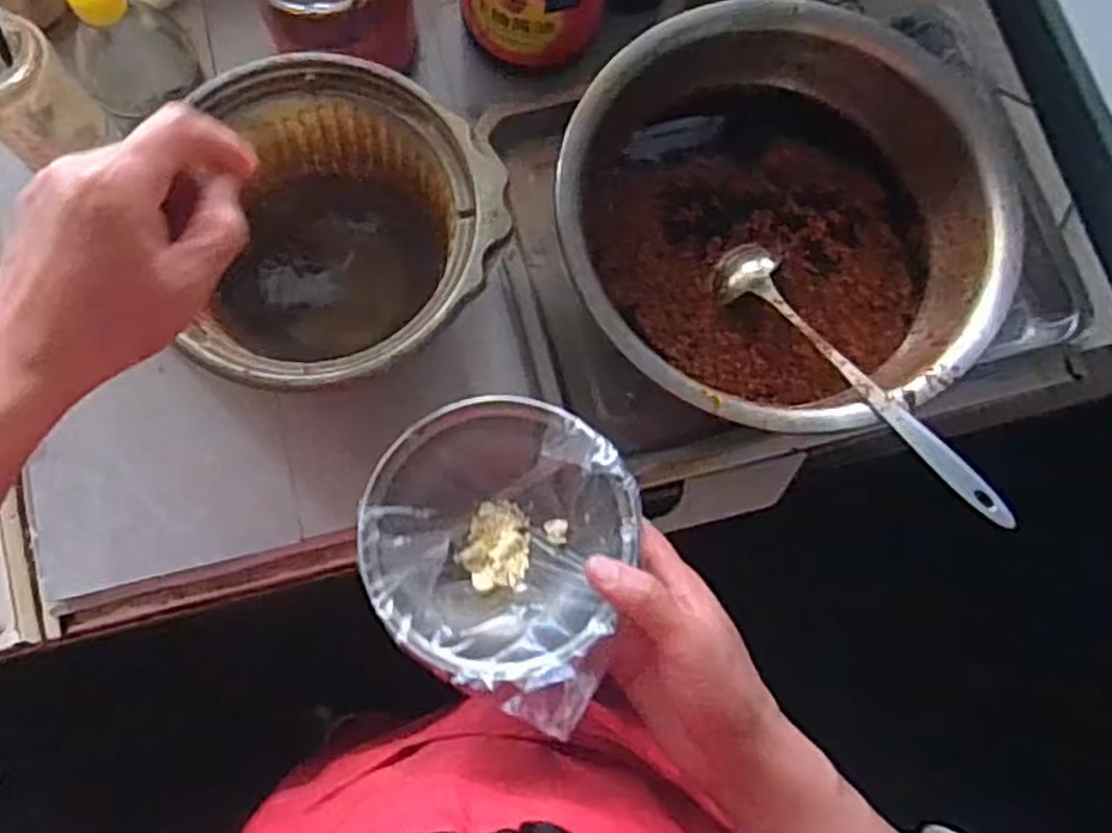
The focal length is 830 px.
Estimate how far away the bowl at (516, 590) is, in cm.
44.0
